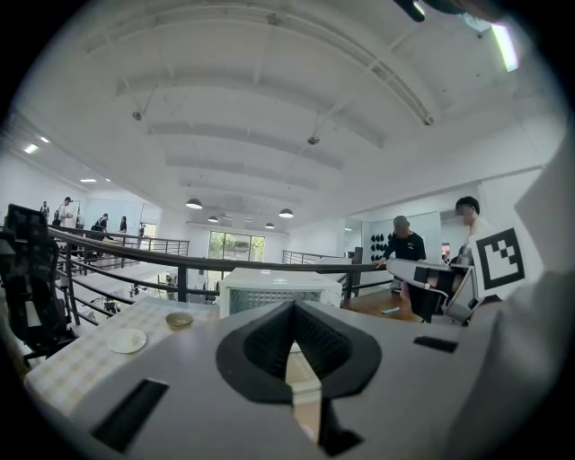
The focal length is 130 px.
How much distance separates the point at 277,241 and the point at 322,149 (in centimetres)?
522.5

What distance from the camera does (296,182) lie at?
4.670 m

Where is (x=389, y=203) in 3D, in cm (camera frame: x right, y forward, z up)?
(203.3, 237.4, 60.1)

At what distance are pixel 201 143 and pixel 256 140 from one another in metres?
1.532

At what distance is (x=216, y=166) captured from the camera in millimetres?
3839

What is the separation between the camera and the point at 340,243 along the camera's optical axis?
4289 mm

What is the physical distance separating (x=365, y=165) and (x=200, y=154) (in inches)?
185.94

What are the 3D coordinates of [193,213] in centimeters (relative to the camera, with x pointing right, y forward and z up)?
(-478.5, 595.4, 98.1)

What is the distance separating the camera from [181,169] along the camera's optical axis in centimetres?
367.8

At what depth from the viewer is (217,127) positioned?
246.8 cm

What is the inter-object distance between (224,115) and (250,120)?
574mm

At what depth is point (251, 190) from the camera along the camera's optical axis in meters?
5.161

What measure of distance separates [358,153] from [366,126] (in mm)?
875

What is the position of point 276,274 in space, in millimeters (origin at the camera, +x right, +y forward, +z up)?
(-59, 598, -188)

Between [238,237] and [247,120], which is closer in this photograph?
[247,120]

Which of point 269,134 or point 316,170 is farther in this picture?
point 316,170

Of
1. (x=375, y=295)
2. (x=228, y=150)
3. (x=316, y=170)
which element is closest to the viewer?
(x=375, y=295)

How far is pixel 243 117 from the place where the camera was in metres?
2.266

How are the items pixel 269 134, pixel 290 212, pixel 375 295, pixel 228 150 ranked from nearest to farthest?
pixel 375 295
pixel 269 134
pixel 228 150
pixel 290 212

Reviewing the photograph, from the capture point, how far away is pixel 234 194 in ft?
18.135

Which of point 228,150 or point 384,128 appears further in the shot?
point 228,150

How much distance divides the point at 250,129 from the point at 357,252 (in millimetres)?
3941

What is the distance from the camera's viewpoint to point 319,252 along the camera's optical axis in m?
5.038
